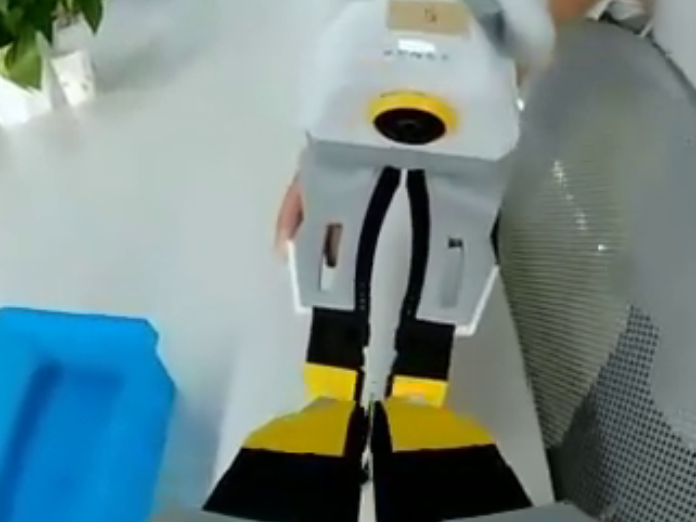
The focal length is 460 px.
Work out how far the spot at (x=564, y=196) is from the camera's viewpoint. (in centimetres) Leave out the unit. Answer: 28
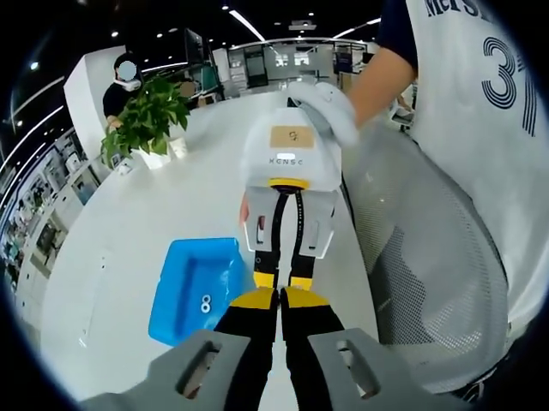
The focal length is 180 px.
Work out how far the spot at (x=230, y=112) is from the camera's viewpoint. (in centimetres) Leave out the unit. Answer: 102
